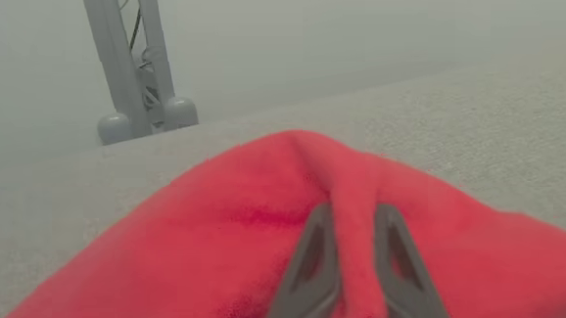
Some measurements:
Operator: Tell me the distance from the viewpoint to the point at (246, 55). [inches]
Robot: 25.4 inches
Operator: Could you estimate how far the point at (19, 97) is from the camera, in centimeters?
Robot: 56.5 centimeters
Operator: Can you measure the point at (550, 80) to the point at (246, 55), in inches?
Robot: 14.7 inches
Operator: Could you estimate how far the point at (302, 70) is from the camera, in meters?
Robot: 0.688 meters
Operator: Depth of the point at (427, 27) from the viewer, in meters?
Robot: 0.721 meters
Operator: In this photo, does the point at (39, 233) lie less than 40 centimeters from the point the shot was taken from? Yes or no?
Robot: Yes
